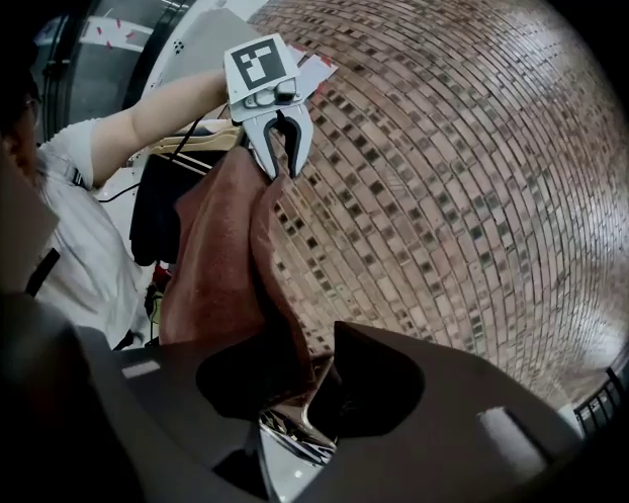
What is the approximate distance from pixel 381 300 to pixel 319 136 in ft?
2.595

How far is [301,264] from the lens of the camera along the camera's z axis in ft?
2.587

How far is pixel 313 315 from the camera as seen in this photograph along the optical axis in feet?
2.777

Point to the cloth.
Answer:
[223, 256]

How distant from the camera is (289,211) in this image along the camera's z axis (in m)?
0.739

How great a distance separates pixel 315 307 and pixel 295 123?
814 mm

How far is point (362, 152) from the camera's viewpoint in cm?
52.6

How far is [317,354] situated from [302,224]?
2.817ft

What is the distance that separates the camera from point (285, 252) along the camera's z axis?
2.677 ft

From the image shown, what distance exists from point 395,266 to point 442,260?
190 millimetres

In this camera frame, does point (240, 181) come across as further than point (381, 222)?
No

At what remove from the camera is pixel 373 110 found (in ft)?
1.485

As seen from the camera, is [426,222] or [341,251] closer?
[426,222]

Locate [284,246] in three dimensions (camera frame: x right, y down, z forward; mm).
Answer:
(-160, -27, 808)

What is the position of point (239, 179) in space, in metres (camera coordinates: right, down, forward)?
(-0.090, -0.086, 0.161)

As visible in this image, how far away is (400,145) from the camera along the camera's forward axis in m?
0.457

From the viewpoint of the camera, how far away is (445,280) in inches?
19.99

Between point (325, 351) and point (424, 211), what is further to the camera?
point (325, 351)
